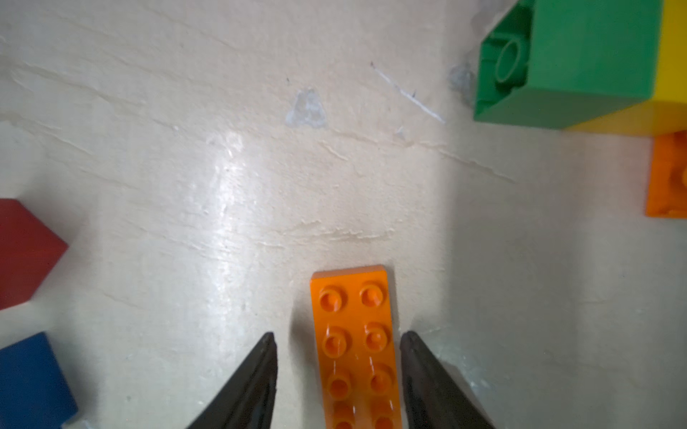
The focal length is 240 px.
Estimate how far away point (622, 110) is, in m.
0.08
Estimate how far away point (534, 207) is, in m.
0.11
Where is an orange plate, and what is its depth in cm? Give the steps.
Location: (351, 309)
Endpoints: (318, 354), (393, 346)
Size in pixels = sqrt((393 - 318)**2 + (354 - 346)**2) = 75 px
Real size ~ 3.0 cm
Distance from the camera = focal length * real size / size in pixels = 240 * 3.0 / 75 = 9.6 cm
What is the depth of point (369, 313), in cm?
9.7
